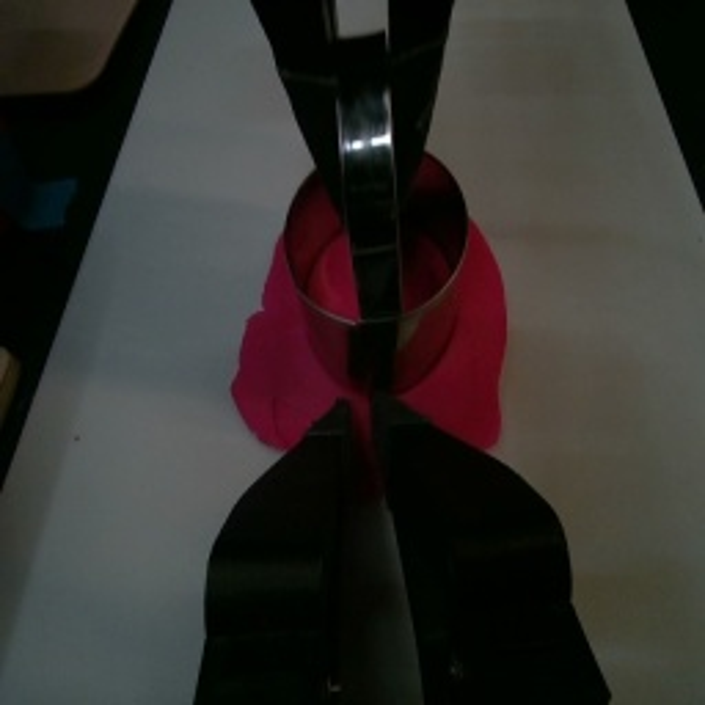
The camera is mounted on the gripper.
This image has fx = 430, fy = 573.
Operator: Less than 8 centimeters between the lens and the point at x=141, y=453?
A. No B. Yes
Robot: A. No
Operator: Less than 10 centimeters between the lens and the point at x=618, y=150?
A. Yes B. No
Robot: B. No
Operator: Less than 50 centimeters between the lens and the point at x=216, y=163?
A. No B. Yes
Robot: B. Yes
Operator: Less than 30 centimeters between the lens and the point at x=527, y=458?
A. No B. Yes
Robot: B. Yes
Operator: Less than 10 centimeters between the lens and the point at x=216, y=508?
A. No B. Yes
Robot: A. No
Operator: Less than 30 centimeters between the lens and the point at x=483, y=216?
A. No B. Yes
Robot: B. Yes
